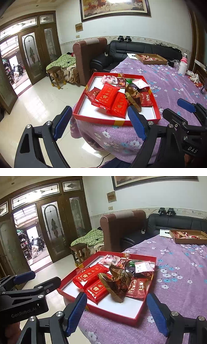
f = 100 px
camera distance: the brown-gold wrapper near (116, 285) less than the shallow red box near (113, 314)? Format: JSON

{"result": false}

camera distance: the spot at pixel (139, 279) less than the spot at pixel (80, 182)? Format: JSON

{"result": true}

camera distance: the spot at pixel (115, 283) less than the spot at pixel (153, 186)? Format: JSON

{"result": true}

